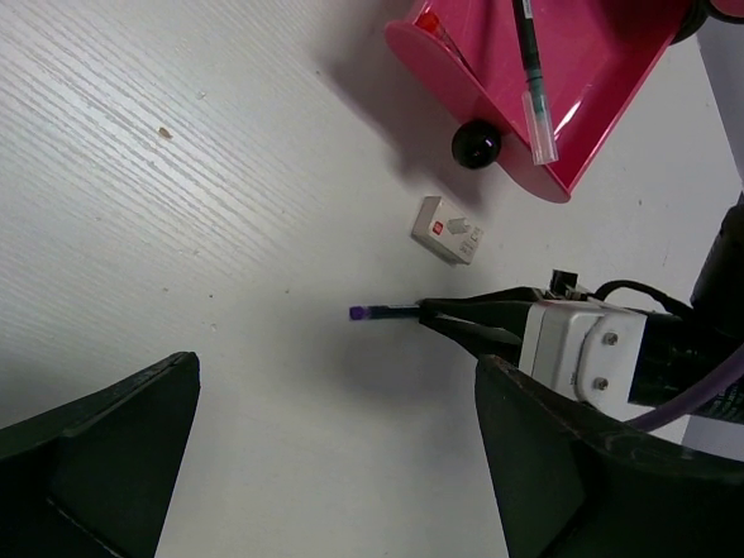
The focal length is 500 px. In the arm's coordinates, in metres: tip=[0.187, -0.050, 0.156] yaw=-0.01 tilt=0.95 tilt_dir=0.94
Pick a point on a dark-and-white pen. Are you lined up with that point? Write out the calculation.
Dark-and-white pen: at (533, 76)
Where the gripper would land if it went straight down: (168, 305)
Offset right in the image ≈ 0.188 m
Offset up in the image ≈ 0.129 m
Image right, in the arm's axes = (cos(yaw), sin(yaw)) = (cos(-0.01), sin(-0.01)) = (1.000, -0.010)
Image up, in the arm's axes = (-sin(yaw), cos(yaw)) = (0.010, 1.000)
Move = offset right × image right + offset up × image up = 0.188 × (1.000, -0.010) + 0.129 × (0.010, 1.000) = (0.189, 0.127) m
Goal = tip + move = (0.187, -0.050) + (0.189, 0.127) = (0.376, 0.077) m
Length of the move = √(0.189² + 0.127²) = 0.228 m
Lined up (within 0.02 m)? 0.228 ≥ 0.02, so no
